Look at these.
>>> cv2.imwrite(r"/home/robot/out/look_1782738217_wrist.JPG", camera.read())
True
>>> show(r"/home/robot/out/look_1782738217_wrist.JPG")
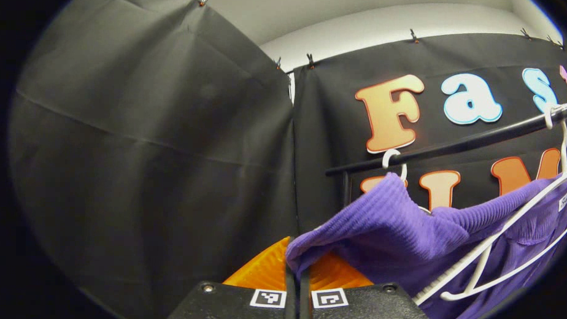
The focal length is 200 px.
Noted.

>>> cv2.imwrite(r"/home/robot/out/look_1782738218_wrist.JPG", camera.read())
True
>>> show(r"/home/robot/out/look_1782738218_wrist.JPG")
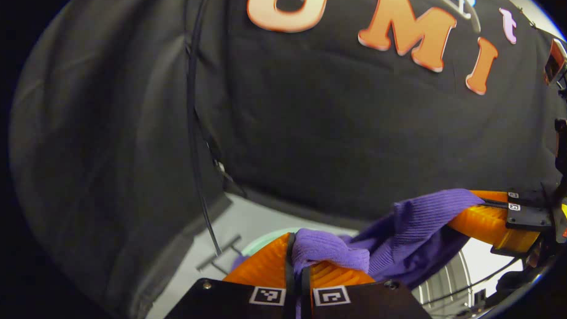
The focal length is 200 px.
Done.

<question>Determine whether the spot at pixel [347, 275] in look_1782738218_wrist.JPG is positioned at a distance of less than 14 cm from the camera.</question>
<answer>Yes</answer>
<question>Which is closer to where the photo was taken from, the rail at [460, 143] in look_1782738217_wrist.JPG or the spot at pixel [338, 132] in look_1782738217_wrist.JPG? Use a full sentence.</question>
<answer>Looking at the rail at [460, 143] in look_1782738217_wrist.JPG and the spot at pixel [338, 132] in look_1782738217_wrist.JPG, what sits nearer the lens is the rail at [460, 143] in look_1782738217_wrist.JPG.</answer>
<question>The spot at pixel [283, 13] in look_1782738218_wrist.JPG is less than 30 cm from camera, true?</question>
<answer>No</answer>
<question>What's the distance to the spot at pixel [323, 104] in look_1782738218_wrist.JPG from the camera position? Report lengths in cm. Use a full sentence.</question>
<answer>Along the camera's viewing axis, the spot at pixel [323, 104] in look_1782738218_wrist.JPG is 69.2 cm out.</answer>
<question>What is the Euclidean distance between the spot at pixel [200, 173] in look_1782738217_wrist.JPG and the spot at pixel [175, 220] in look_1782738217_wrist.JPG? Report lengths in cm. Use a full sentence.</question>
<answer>Taking depth into account, the spot at pixel [200, 173] in look_1782738217_wrist.JPG and the spot at pixel [175, 220] in look_1782738217_wrist.JPG are 15.0 cm apart.</answer>
